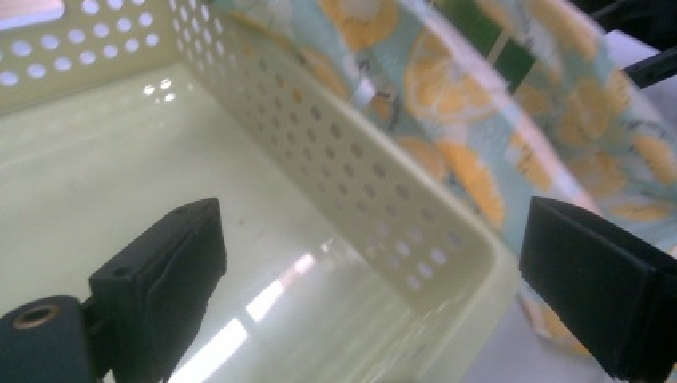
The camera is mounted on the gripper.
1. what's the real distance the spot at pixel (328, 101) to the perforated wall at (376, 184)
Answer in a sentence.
As the crow flies, the spot at pixel (328, 101) to the perforated wall at (376, 184) is 0.046 m.
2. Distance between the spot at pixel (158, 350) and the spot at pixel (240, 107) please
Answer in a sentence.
The distance separating the spot at pixel (158, 350) and the spot at pixel (240, 107) is roughly 0.196 m.
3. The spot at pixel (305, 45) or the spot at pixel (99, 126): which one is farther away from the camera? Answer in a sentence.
Seen from the camera, of the spot at pixel (305, 45) and the spot at pixel (99, 126) the further one is the spot at pixel (99, 126).
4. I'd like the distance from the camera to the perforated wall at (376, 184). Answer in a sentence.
The picture puts the perforated wall at (376, 184) at a depth of 0.168 m.
